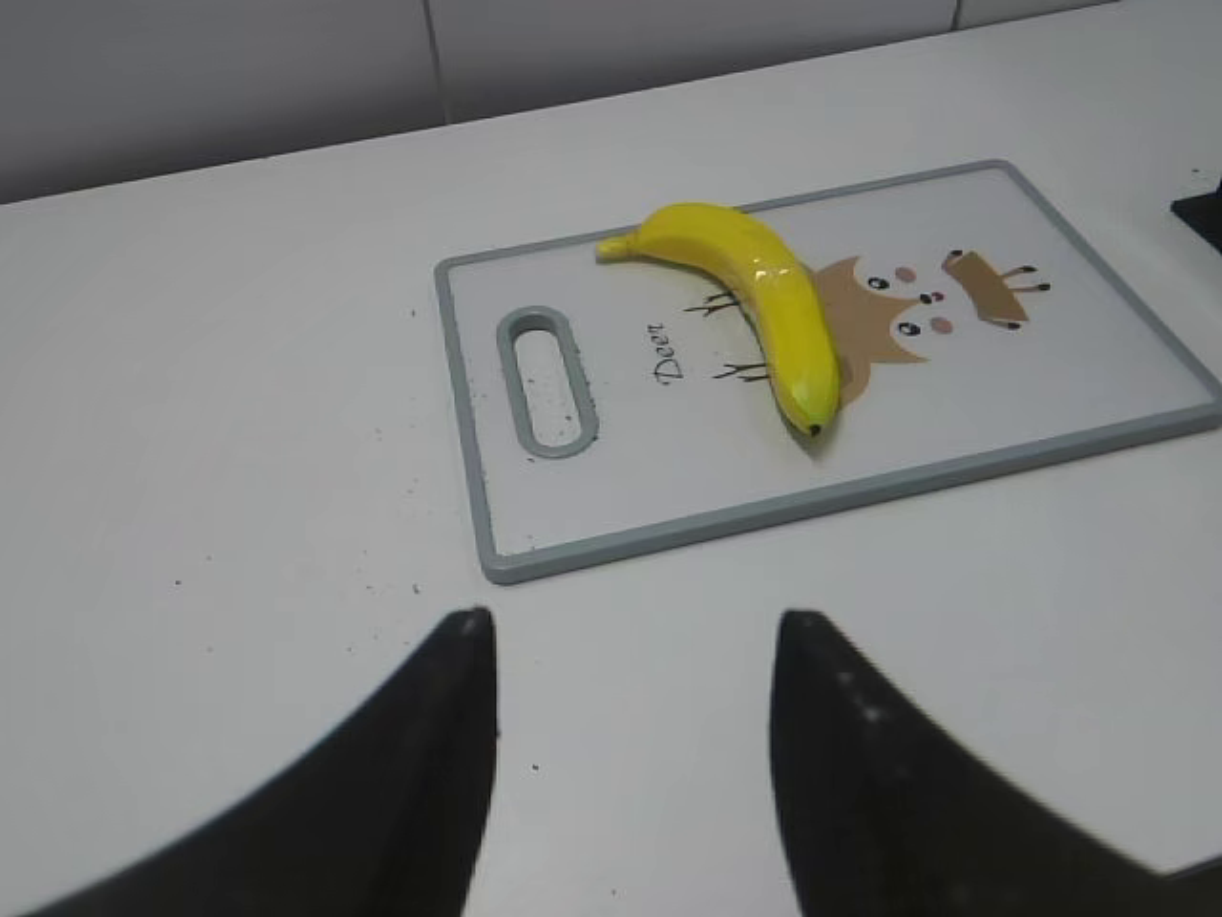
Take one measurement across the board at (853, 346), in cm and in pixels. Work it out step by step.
Actual size: about 35.8 cm
Edge pixels: (458, 426), (1134, 291)
Size in the image = sqrt((1134 - 458)^2 + (426 - 291)^2) = 689 px
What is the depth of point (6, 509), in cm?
44.1
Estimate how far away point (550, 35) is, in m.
0.66
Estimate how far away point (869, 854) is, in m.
0.08
